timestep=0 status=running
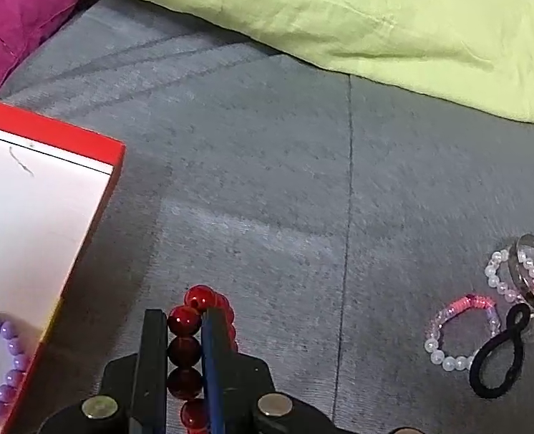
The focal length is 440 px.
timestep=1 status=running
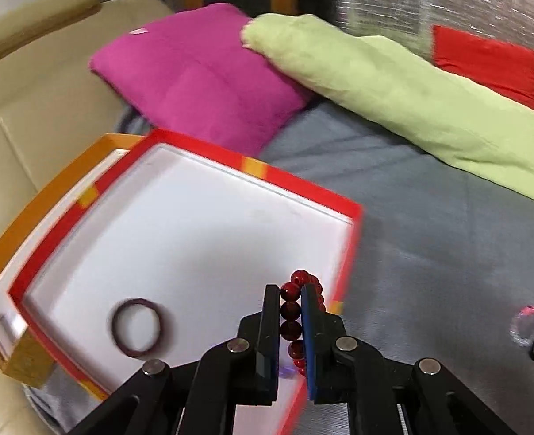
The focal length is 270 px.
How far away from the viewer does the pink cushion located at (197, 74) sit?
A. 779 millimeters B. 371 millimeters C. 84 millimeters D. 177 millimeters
B. 371 millimeters

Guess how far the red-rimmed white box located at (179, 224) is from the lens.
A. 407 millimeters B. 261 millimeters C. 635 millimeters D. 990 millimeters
B. 261 millimeters

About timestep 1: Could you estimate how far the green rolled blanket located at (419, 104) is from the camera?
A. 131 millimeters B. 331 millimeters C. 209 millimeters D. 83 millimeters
B. 331 millimeters

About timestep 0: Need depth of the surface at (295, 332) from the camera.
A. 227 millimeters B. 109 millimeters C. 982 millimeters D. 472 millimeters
A. 227 millimeters

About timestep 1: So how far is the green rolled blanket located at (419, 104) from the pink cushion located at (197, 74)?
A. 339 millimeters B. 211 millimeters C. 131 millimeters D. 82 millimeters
A. 339 millimeters

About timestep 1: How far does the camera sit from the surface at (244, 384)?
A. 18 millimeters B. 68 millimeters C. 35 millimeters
B. 68 millimeters

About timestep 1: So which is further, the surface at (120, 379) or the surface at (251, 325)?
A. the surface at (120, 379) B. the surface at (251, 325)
A. the surface at (120, 379)

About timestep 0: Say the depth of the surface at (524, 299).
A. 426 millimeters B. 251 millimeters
B. 251 millimeters

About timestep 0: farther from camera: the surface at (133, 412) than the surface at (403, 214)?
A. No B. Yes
A. No

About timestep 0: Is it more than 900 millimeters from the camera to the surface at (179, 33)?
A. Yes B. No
B. No

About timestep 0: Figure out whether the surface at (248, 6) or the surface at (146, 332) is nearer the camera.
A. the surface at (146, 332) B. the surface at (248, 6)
A. the surface at (146, 332)

